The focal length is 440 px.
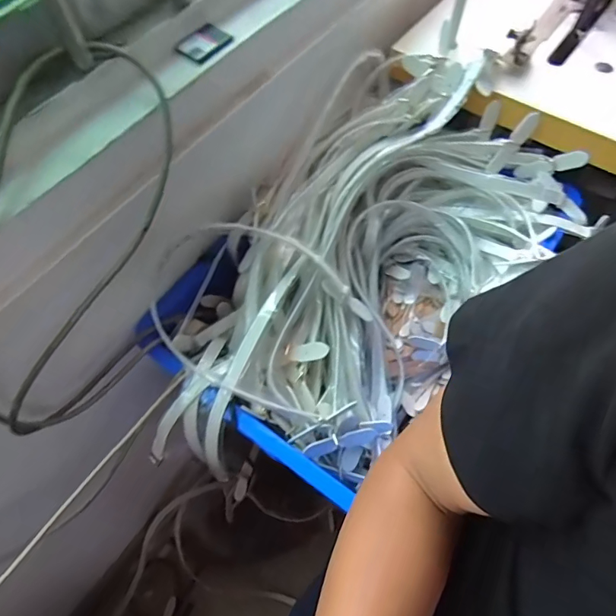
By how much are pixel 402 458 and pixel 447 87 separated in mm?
494

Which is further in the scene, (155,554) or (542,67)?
(155,554)

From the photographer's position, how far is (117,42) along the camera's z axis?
1.287 ft

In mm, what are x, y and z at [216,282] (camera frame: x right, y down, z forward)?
(-127, -35, 607)

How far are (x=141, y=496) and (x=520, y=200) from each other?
98.4 centimetres

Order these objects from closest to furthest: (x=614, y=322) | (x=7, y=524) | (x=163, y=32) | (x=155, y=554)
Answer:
(x=614, y=322) → (x=163, y=32) → (x=7, y=524) → (x=155, y=554)

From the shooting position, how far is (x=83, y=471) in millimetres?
641

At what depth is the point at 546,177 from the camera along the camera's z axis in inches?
23.21

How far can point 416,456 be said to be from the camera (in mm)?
321

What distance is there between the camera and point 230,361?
51.4cm

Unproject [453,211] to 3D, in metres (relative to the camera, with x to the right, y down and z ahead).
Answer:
(0.216, -0.144, 0.645)

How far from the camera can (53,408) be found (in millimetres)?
491

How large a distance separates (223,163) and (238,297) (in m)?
0.267

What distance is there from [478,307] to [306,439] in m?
0.308

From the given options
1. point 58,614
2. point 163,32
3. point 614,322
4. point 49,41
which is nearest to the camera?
point 614,322

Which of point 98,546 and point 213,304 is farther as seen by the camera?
point 98,546

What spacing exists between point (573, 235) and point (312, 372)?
1.256 ft

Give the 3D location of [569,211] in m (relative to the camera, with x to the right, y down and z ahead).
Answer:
(0.347, -0.128, 0.578)

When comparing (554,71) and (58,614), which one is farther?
(58,614)

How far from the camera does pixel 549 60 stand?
590 millimetres

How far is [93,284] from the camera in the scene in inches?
18.85

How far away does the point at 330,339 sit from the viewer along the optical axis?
54.1 cm

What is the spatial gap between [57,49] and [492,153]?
1.661 ft
